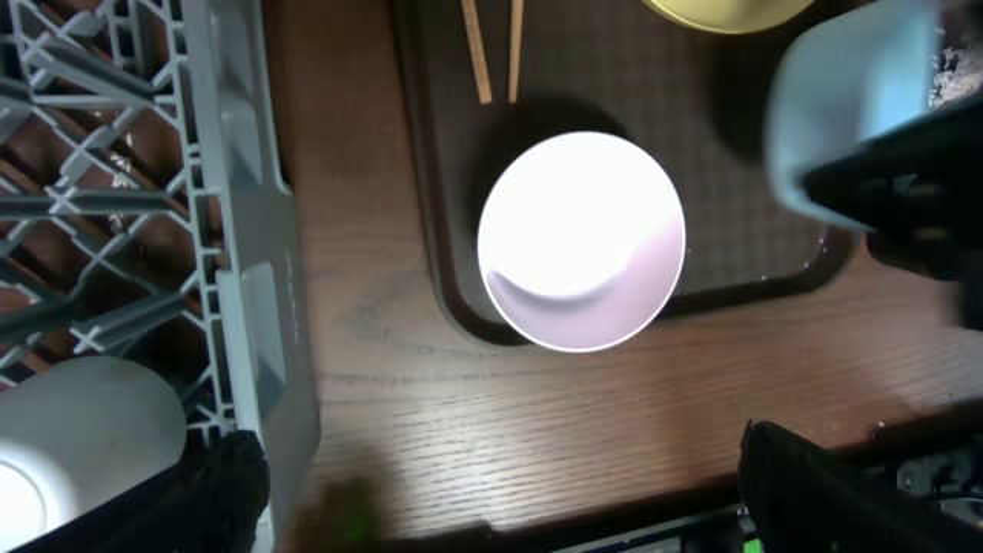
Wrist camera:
Centering the tool tip on the white bowl at column 581, row 231 calls for a sideways translation of 2 inches right.
The wooden chopstick at column 486, row 89 lies at roughly 12 inches from the camera.
Only counting the approach direction, the white bowl at column 581, row 231 is forward of the fingertip plane by 9 inches.
